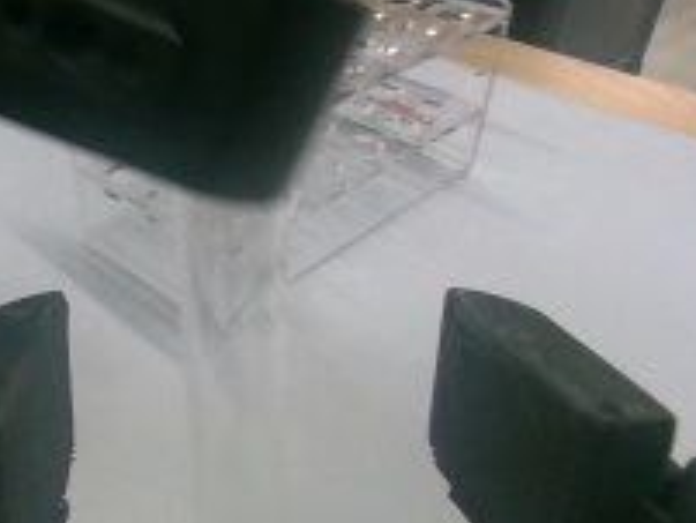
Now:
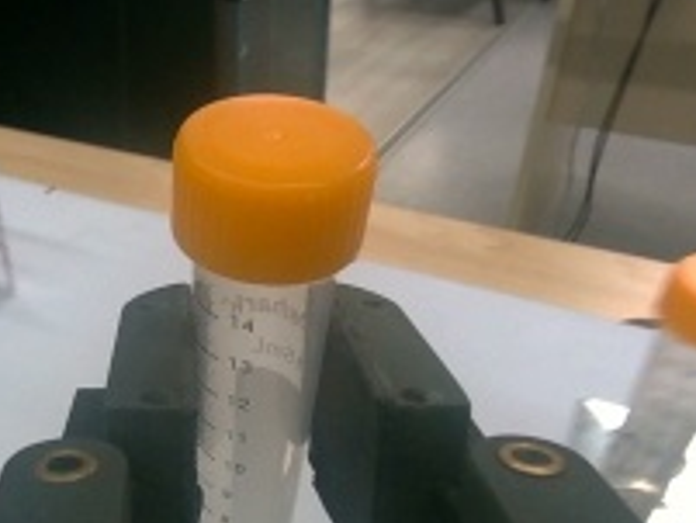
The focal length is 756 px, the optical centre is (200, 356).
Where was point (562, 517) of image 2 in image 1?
on the gripper
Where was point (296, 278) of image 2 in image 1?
moved
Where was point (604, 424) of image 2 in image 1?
out of view
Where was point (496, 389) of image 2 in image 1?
out of view
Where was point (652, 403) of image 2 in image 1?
out of view
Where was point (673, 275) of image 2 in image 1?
out of view
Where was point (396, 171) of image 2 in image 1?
out of view
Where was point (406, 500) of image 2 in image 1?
on the gripper
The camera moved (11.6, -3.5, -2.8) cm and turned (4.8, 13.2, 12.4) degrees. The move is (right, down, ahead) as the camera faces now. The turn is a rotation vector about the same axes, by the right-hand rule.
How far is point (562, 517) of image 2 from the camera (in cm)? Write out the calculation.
Same point in image 1: it moves with the camera, so can't triangulate
Depth by eye: about 6.5 cm
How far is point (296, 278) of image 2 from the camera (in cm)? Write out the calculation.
Same point in image 1: it moved, so can't triangulate
Depth by eye: about 7.0 cm
